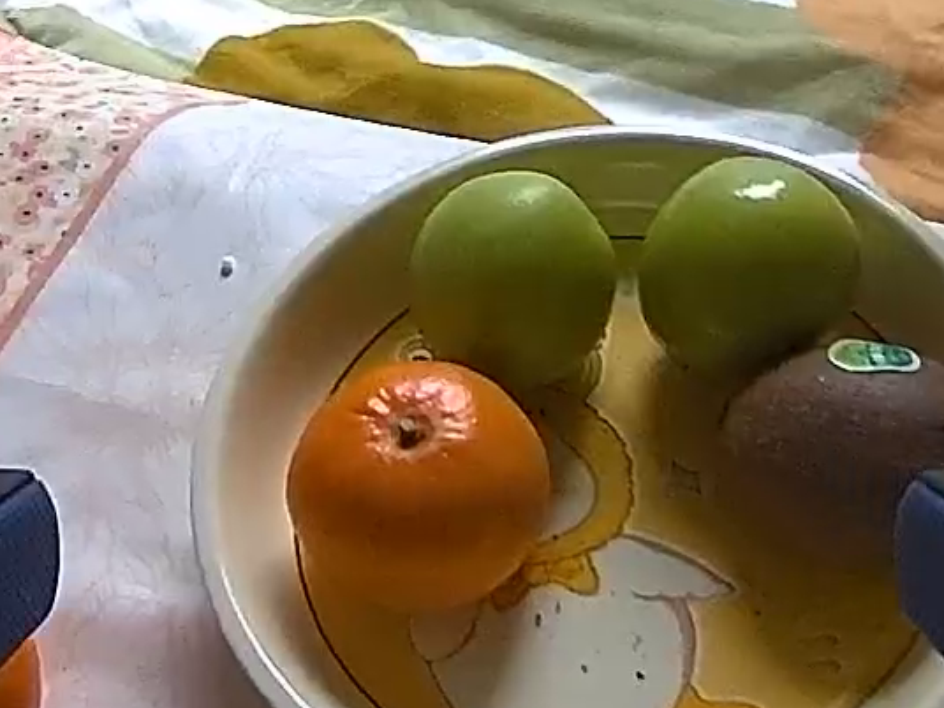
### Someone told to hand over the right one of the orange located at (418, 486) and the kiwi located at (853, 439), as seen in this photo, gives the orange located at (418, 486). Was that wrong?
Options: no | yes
yes

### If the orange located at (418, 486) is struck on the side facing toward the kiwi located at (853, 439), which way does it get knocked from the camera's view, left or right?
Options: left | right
left

